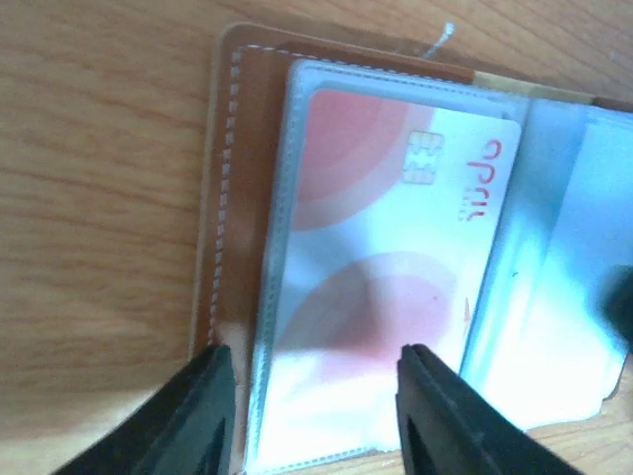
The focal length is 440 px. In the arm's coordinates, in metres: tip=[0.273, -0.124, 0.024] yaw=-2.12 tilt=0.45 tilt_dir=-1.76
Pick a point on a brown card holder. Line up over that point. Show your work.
Brown card holder: at (256, 57)
Going straight down, the gripper lands at: (310, 366)
Offset right in the picture ~ -0.006 m
Offset up in the picture ~ 0.065 m
Picture right, in the arm's axes = (cos(yaw), sin(yaw)) = (cos(-2.12), sin(-2.12)) = (-0.522, -0.853)
Picture up, in the arm's axes = (-sin(yaw), cos(yaw)) = (0.853, -0.522)
Move = offset right * picture right + offset up * picture up = -0.006 * (-0.522, -0.853) + 0.065 * (0.853, -0.522) = (0.059, -0.029) m
Goal = tip + move = (0.273, -0.124) + (0.059, -0.029) = (0.332, -0.153) m
Distance to move = sqrt(0.059**2 + (-0.029)**2) = 0.066 m
Lined up before the move (within 0.02 m)? 0.066 >= 0.02, so no
